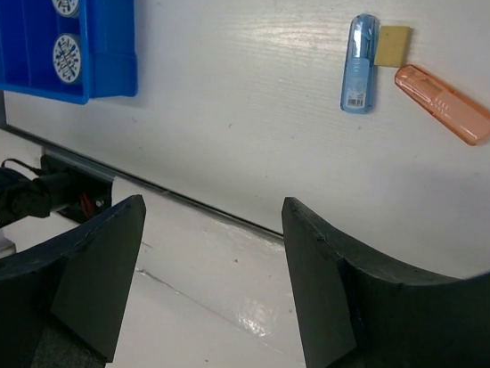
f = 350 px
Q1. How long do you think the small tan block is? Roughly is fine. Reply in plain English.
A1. I'd put the small tan block at 3 centimetres.

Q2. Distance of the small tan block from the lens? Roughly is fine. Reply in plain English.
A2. It's roughly 29 centimetres from the lens.

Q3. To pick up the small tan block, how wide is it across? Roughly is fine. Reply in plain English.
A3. It's about 2 centimetres across.

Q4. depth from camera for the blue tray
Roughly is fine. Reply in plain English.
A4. 56 centimetres from the camera.

